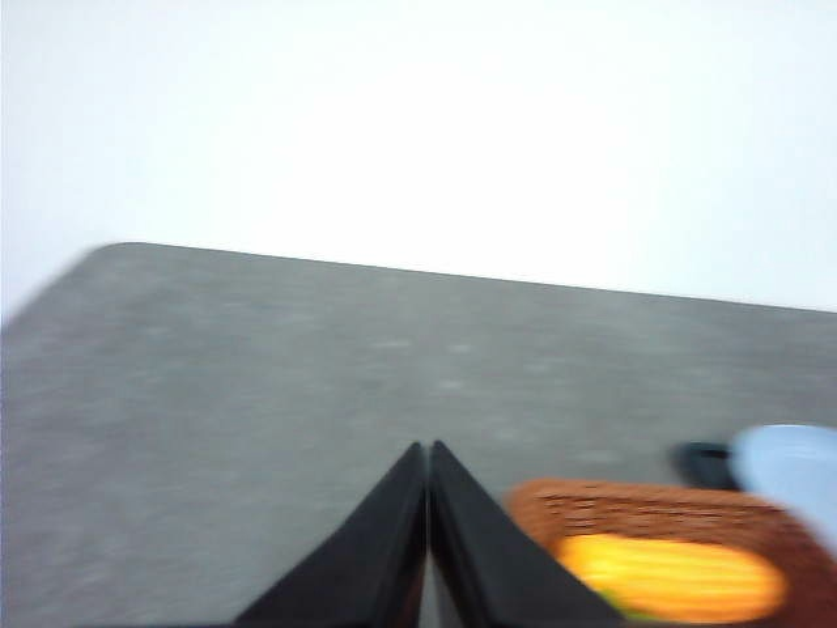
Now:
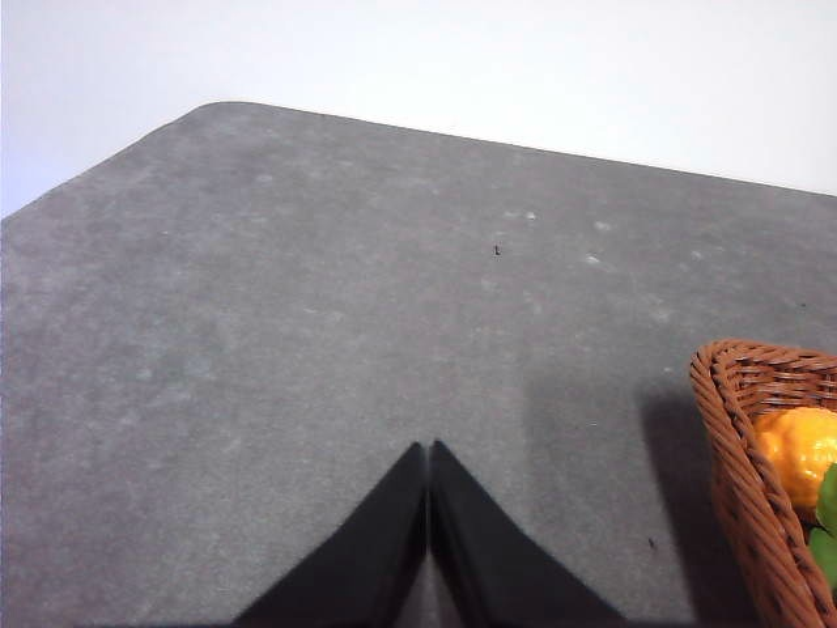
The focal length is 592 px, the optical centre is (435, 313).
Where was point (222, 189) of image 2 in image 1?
[116, 348]
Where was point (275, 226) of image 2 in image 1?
[169, 385]
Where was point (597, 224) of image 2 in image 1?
[455, 346]
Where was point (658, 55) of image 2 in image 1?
[496, 194]
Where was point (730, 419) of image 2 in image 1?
hidden
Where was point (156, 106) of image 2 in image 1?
[39, 249]
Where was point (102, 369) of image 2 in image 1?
[23, 560]
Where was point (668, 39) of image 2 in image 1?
[503, 182]
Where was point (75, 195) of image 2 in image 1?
out of view
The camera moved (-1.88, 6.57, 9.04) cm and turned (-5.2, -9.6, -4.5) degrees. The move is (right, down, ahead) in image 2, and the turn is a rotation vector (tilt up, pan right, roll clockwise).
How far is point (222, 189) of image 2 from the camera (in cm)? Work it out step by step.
Match in image 1: (116, 348)
Lens distortion: small
Without the rotation = (116, 348) rotated by (5.2, 9.6, 4.5) degrees = (235, 274)
Disparity in y = 274 − 189 = 85 px
Pixels from centre = 274 − 313 = -39 px
Depth = (focal length × move down − pixels from centre × move ahead) ÷ disparity = (592 × 6.57 − (-39) × 9.04) ÷ 85 = (3889.44 − (-352.56)) ÷ 85 = 4242 ÷ 85 = 49.9 cm
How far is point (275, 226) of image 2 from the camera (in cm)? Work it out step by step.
Match in image 1: (169, 385)
Lens distortion: small
Without the rotation = (169, 385) rotated by (5.2, 9.6, 4.5) degrees = (279, 312)
Disparity in y = 312 − 226 = 86 px
Pixels from centre = 312 − 313 = -1 px
Depth = (focal length × move down − pixels from centre × move ahead) ÷ disparity = (592 × 6.57 − (-1) × 9.04) ÷ 86 = (3889.44 − (-9.04)) ÷ 86 = 3898.48 ÷ 86 = 45.3 cm
